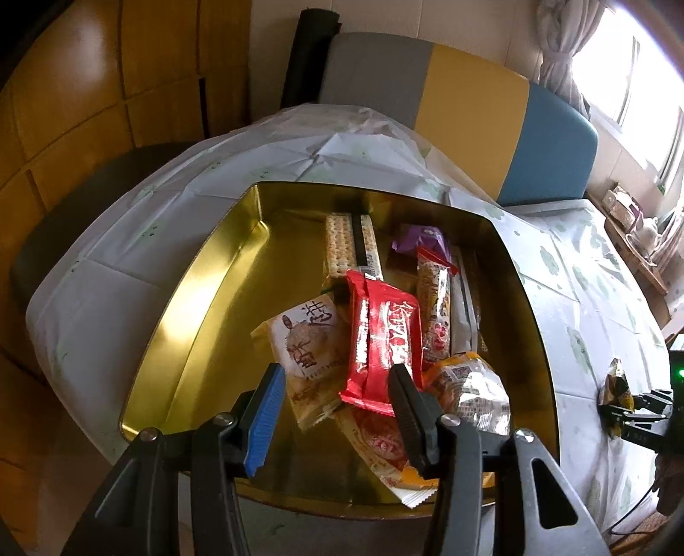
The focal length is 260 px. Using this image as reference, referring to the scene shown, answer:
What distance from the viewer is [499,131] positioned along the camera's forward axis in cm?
63.9

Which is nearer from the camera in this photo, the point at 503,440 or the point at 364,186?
the point at 503,440

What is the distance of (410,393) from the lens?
0.090 m

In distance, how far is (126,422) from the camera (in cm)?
10.3

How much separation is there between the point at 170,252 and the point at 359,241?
0.699ft

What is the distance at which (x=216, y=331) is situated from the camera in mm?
201

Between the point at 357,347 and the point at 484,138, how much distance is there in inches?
36.52

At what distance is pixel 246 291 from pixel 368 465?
17.5cm

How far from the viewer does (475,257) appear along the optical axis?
274mm

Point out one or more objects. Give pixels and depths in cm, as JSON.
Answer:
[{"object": "cracker pack", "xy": [349, 248], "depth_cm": 23.6}, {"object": "gold tin", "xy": [205, 308], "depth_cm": 20.8}, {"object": "red bar", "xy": [376, 342], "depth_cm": 16.5}]

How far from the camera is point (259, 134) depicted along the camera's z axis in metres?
0.505

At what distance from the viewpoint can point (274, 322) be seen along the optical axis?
18.1 centimetres

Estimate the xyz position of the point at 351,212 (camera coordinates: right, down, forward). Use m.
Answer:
(0.017, -0.096, 0.282)

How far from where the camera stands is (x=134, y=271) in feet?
0.774

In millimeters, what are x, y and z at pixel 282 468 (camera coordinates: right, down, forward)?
(-35, 110, 143)

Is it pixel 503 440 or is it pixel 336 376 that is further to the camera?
pixel 336 376

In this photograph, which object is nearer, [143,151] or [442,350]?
[442,350]

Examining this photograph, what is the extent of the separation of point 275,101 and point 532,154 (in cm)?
118.8
